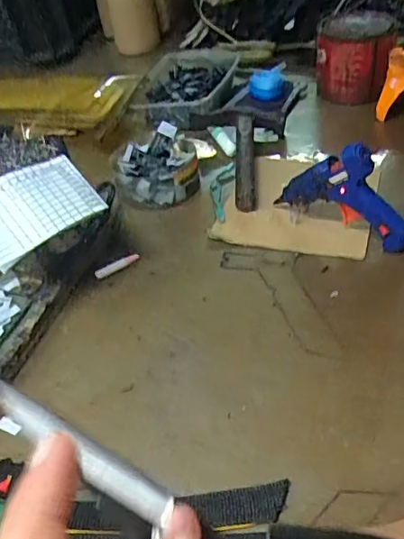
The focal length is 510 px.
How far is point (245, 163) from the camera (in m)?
0.581
